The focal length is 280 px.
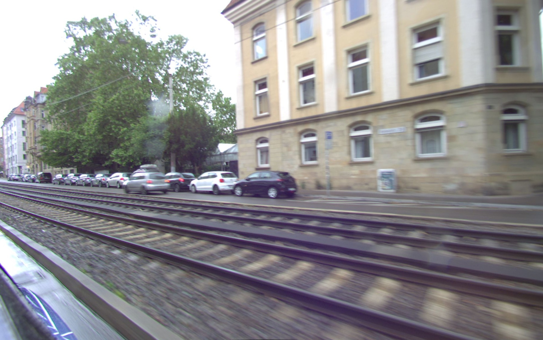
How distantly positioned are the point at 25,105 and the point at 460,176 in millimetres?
98521

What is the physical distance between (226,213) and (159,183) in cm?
856

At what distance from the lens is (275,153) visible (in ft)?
66.4

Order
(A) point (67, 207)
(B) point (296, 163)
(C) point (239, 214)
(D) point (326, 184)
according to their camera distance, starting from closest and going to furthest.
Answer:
(C) point (239, 214) < (A) point (67, 207) < (D) point (326, 184) < (B) point (296, 163)

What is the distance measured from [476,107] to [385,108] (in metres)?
3.89

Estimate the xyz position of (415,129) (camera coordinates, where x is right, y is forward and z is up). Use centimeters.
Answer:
(751, 1429, 196)

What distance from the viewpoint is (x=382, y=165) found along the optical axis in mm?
15347

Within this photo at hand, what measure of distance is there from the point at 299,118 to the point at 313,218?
11.2 meters

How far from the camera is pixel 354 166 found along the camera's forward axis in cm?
1635

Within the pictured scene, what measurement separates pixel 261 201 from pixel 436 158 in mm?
9034

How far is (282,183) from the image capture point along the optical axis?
47.9 feet

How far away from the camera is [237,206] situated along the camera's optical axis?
43.1ft

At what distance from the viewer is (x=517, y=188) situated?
12.4 meters

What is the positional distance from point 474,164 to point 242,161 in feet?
49.1

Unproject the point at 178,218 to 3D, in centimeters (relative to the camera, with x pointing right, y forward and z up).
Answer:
(-304, 965, -163)

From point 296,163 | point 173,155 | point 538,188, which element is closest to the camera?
point 538,188

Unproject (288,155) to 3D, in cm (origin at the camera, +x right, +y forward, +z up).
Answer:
(145, 1949, 88)

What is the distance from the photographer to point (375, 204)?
42.1 ft

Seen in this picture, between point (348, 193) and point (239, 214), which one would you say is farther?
point (348, 193)

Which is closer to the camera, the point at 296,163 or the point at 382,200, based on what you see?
the point at 382,200

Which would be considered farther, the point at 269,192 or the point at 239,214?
the point at 269,192

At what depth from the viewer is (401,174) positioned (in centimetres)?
1472

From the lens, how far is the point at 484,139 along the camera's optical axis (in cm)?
1247
